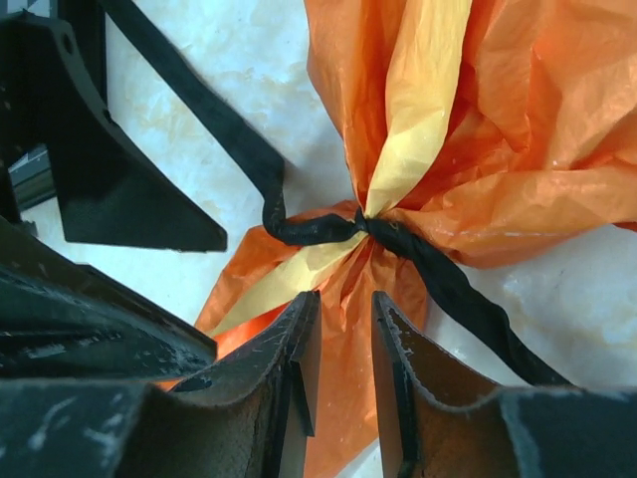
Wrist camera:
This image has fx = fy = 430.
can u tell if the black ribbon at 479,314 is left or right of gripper Confirmed: right.
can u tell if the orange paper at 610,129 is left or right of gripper Confirmed: right.
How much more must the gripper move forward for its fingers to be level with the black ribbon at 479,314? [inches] It's 0.3 inches.
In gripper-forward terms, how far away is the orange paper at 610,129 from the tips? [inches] 0.5 inches in the pointing direction.
